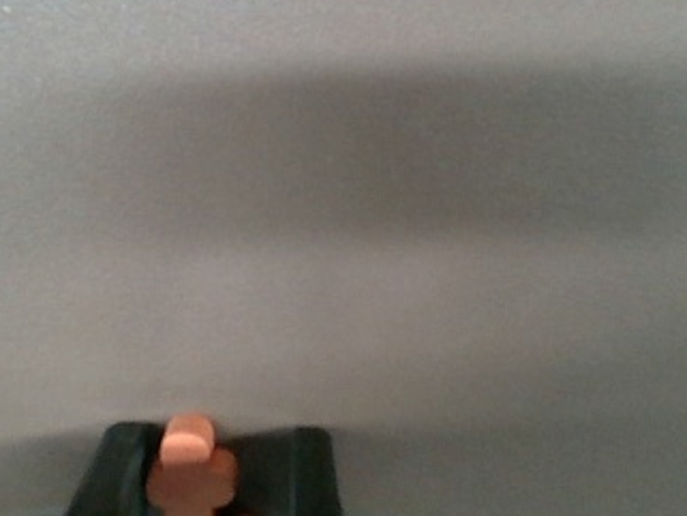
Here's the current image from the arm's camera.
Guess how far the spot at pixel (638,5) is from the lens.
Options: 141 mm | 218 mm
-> 141 mm
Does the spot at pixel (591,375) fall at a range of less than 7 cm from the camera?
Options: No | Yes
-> No
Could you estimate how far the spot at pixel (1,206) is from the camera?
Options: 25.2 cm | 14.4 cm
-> 14.4 cm
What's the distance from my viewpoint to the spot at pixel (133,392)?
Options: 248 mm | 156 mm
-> 156 mm
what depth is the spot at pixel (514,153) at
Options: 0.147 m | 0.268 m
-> 0.147 m
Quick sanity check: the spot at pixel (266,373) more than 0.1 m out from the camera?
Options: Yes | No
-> Yes
